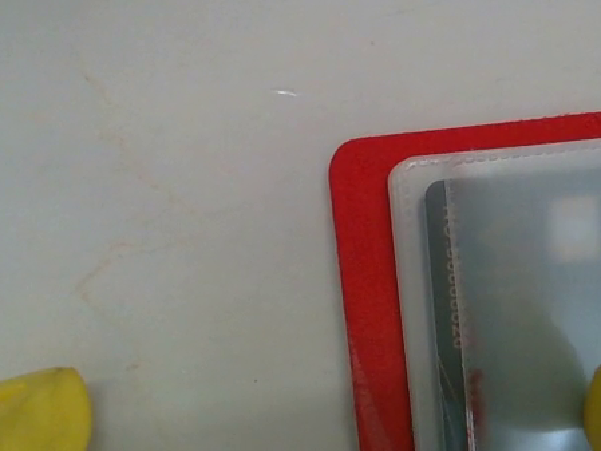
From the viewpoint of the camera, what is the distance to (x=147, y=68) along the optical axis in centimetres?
9.8

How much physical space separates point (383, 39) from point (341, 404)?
0.225ft

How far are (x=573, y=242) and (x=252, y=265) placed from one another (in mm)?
60

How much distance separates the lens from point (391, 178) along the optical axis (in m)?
0.096

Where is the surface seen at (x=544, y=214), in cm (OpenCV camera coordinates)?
(4.5, -0.2, 9.6)

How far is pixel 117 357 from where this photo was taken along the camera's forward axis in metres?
0.102

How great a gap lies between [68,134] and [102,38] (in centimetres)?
1.9

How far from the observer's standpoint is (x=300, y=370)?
0.328 feet

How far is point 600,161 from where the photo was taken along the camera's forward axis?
0.095 m

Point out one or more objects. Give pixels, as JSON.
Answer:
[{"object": "clear pocket", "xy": [581, 280]}]

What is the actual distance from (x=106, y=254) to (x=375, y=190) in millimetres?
52

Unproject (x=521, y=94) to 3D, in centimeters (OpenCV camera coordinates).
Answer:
(4.1, -2.4, 9.5)

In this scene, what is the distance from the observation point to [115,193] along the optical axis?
10.0 cm

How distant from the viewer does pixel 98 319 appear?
10.1 centimetres

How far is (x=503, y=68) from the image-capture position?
0.311 ft
